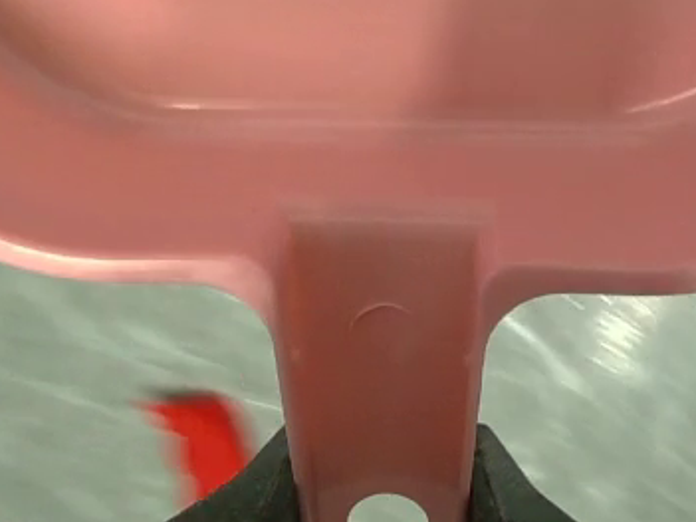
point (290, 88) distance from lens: 0.12 m
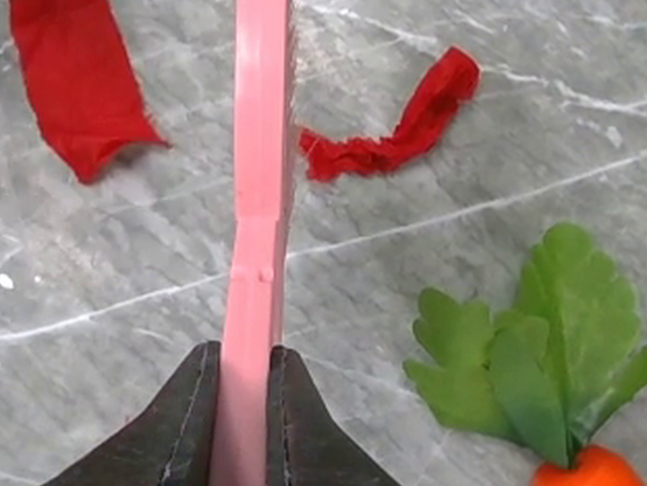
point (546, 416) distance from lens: 0.32 m
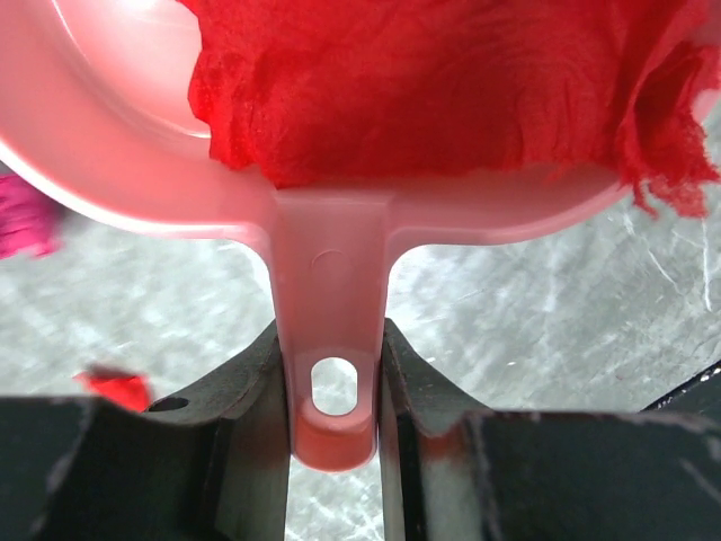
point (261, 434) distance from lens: 0.09 m
